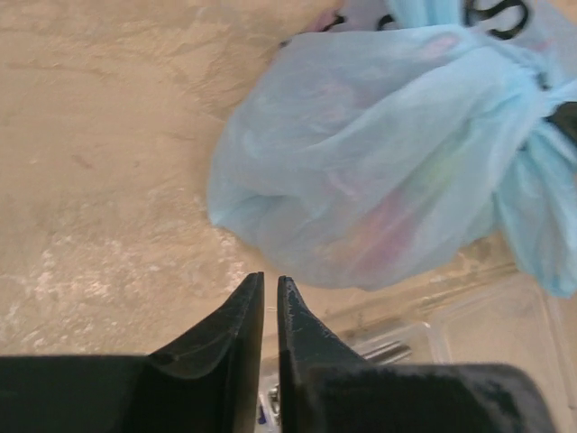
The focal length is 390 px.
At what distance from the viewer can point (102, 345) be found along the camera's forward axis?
0.267m

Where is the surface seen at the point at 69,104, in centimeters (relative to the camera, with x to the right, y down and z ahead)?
(-15.3, -7.9, 27.1)

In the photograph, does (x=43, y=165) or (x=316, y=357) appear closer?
(x=316, y=357)

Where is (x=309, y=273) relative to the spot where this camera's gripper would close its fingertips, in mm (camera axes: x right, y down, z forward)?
(20, 9, 87)

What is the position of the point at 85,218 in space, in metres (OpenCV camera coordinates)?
(-0.141, 0.002, 0.269)

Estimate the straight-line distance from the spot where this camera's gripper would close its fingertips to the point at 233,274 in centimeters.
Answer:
14.7

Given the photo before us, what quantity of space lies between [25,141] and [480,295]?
0.376 m

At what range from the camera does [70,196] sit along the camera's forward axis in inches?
10.55

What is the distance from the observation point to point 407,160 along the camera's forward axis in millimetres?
199

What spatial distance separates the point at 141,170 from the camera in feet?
0.917

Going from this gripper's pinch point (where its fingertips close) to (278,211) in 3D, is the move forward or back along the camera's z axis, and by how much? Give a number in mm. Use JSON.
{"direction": "forward", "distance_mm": 86}

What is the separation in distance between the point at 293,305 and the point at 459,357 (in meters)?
0.277

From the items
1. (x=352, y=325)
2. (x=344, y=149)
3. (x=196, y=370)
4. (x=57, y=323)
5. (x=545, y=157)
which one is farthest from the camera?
(x=352, y=325)

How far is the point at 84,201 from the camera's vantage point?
27.0 cm

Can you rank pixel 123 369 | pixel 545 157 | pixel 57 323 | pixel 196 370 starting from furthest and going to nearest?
pixel 57 323 > pixel 545 157 > pixel 196 370 > pixel 123 369

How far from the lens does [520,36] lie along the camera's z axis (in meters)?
0.219

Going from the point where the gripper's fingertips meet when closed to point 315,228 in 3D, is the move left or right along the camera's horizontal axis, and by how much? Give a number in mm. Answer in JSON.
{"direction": "right", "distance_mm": 23}

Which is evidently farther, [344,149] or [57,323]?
[57,323]

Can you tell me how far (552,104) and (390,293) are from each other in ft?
0.574

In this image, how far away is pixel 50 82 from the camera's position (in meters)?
0.269

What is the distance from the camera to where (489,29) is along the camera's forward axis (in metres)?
0.217

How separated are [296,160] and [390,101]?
0.185ft

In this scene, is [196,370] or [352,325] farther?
[352,325]

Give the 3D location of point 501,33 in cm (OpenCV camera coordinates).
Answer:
(12.1, -10.3, 21.7)

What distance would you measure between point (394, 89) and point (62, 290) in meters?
0.247

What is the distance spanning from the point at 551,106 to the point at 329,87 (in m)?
0.125

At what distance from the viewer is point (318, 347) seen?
8.2 centimetres
